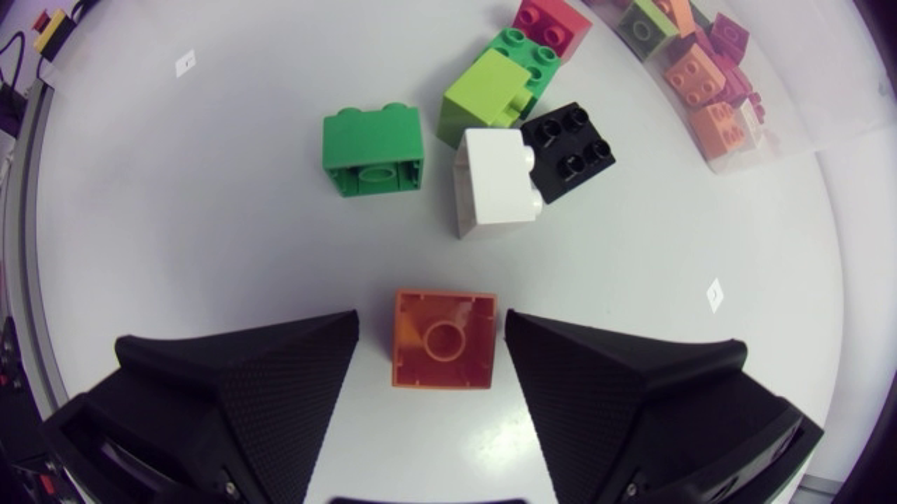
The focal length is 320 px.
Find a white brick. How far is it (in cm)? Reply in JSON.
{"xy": [498, 185], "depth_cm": 9.5}
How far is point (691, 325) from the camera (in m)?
0.126
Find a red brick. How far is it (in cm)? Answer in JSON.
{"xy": [550, 24], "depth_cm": 11.8}
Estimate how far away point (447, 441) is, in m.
0.110
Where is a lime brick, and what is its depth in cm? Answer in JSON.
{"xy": [491, 93], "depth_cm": 10.1}
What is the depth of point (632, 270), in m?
0.128
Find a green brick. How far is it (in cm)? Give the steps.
Pixel: (374, 151)
Edges: (323, 155), (422, 144)
Size in pixels = sqrt((422 - 323)^2 + (155 - 144)^2) = 100 px
Real size: about 3.1 cm
Depth = focal length * real size / size in pixels = 320 * 3.1 / 100 = 9.9 cm
